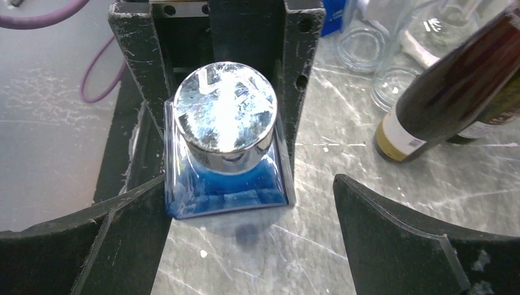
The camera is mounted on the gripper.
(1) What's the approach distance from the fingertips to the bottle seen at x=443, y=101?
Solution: 11.7 cm
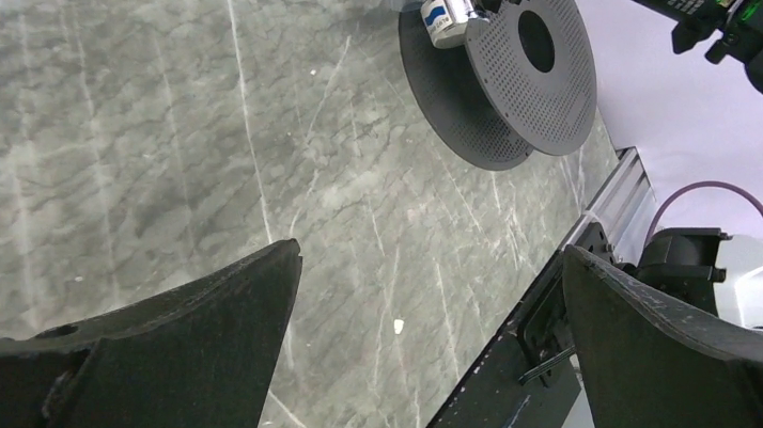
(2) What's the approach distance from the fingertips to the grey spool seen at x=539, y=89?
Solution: 23.0 cm
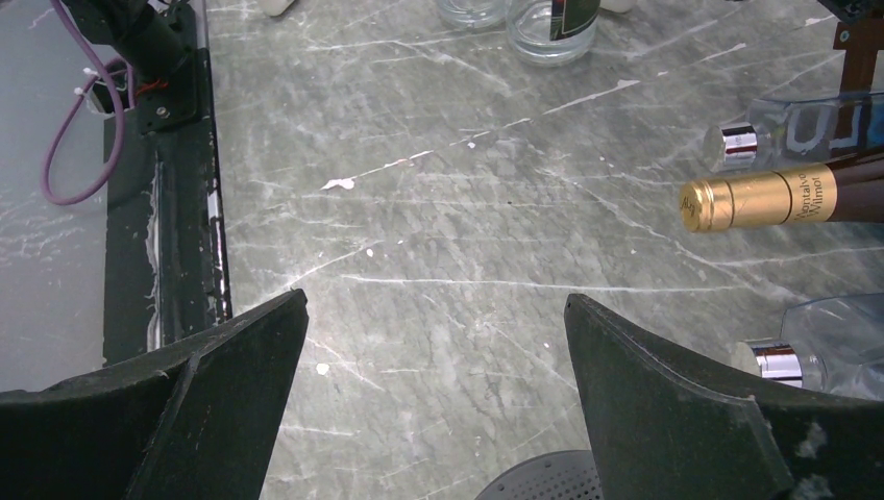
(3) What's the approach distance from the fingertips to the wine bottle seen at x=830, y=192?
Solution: 7.7 cm
